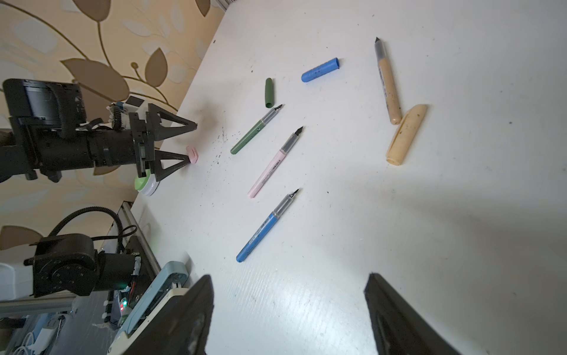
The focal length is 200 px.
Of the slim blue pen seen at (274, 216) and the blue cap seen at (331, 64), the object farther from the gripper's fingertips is the blue cap.
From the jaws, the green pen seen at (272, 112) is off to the left as seen in the photo.
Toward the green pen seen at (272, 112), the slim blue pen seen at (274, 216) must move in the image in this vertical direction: up.
